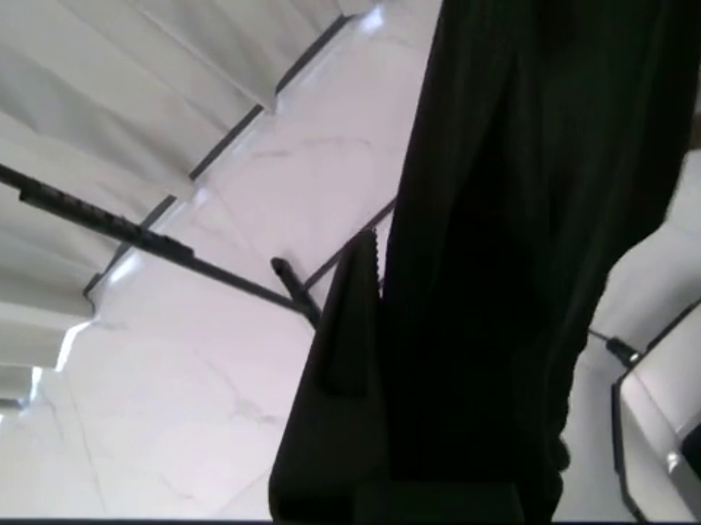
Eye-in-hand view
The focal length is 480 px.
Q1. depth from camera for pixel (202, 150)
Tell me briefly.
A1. It's 152 centimetres away.

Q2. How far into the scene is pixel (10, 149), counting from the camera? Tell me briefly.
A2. 116 centimetres, roughly.

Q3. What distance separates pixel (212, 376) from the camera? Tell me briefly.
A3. The depth is 130 centimetres.

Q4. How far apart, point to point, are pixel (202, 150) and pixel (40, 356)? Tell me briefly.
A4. It comes to 85 centimetres.

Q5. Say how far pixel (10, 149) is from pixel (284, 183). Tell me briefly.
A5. That's roughly 69 centimetres.

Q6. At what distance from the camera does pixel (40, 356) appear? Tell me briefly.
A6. About 151 centimetres.

